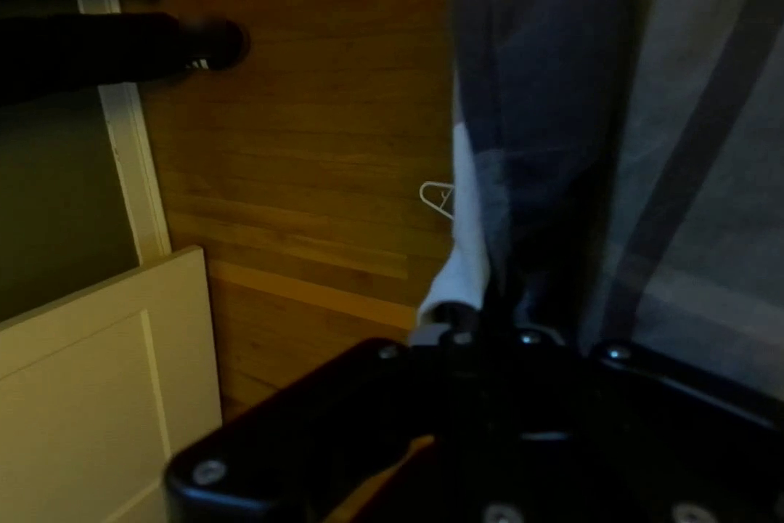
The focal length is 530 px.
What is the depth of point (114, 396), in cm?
153.9
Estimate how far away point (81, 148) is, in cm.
146.3
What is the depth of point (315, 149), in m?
1.252
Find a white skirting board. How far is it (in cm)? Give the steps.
Position in the image: (120, 102)
Edges: (119, 175), (154, 167)
Size in the image = √((154 − 119)² + (175 − 167)²) = 36 px
Real size ≈ 10.5 cm
Distance from the camera = focal length × real size ÷ size in the image = 530 × 10.5 ÷ 36 = 154.6 cm
